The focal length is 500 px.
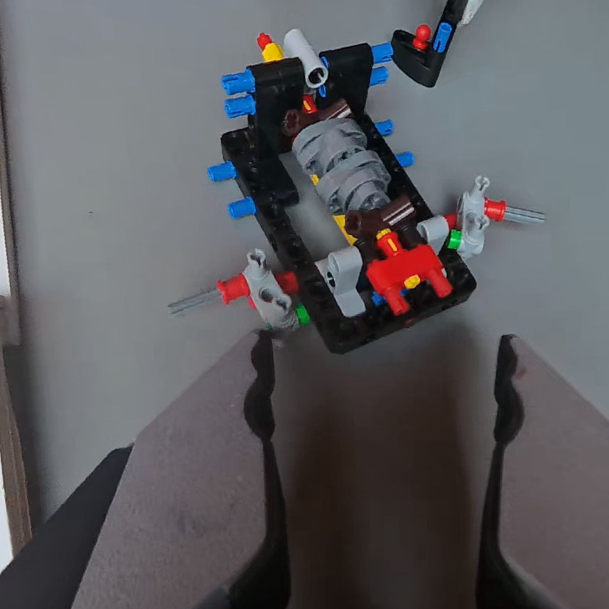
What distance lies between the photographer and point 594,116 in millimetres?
228

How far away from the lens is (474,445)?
153 mm

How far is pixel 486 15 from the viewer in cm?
25.0

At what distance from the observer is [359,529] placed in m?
0.139

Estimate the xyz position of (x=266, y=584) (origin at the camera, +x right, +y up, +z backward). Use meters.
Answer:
(-0.005, -0.040, -0.067)

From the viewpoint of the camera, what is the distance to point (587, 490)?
7.2cm

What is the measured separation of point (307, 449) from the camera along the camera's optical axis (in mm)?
149

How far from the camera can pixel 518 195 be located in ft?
0.665

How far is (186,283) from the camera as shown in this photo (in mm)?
173

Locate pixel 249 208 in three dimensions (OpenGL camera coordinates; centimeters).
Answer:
(-1.5, 2.9, -17.8)

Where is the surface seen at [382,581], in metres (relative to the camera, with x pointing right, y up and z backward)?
(0.023, -0.080, -0.132)

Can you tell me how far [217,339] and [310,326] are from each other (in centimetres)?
2.9

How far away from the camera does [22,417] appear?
149mm
